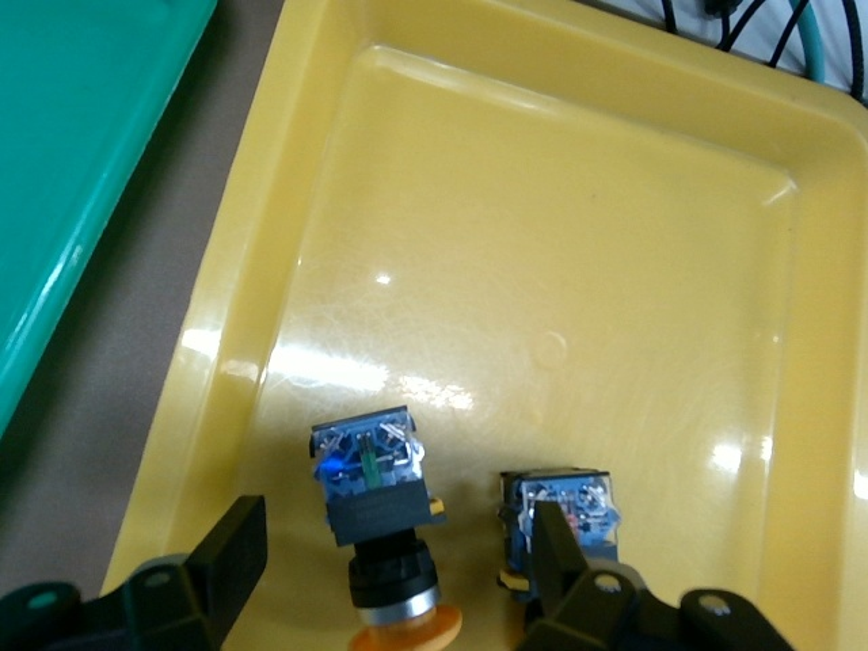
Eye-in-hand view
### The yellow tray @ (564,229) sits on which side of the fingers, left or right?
It's right for the yellow tray @ (564,229).

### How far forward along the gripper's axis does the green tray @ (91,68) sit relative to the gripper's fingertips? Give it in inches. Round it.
2 in ahead.

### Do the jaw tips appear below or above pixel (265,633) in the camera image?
In the camera image, the jaw tips are above pixel (265,633).

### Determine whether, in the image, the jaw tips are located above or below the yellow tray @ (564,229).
In the image, the jaw tips are below the yellow tray @ (564,229).

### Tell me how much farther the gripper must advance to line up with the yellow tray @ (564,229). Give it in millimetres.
Roughly 73 mm ahead of the tips.

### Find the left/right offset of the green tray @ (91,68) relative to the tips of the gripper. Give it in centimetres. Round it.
Maybe 12 cm left.

